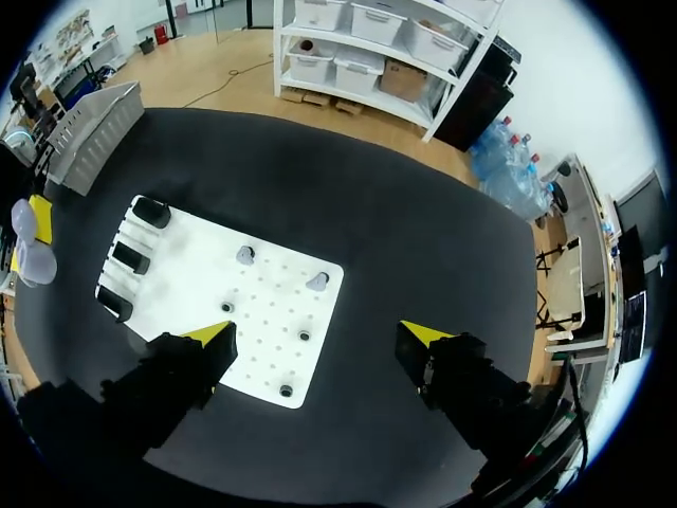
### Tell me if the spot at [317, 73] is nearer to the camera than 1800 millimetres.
yes

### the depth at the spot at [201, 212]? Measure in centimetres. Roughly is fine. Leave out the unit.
24

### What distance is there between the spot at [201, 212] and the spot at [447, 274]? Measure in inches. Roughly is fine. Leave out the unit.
12

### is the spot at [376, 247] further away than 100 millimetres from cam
yes

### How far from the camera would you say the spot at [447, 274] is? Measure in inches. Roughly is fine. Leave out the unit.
10

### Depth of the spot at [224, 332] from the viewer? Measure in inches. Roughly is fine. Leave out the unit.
3

